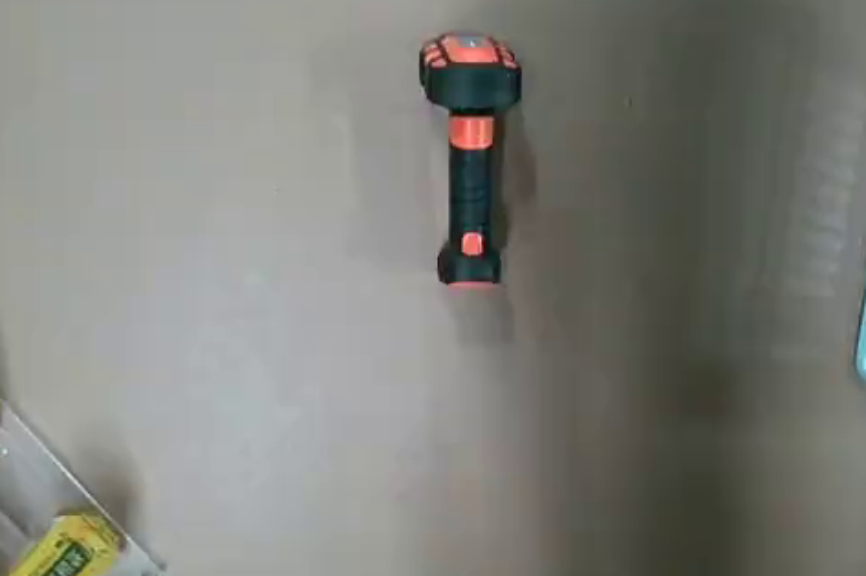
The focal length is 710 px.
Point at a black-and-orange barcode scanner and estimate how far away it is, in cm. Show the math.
Location: (469, 75)
Opposite edges: (470, 35), (470, 286)
Size in the image = 286 - 35 = 251 px
Physical size ≈ 18.5 cm
Depth = focal length × physical size / size in the image = 710 × 18.5 / 251 = 52.3 cm
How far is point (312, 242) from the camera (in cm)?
59.8
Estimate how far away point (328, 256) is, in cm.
60.1
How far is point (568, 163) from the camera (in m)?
0.593
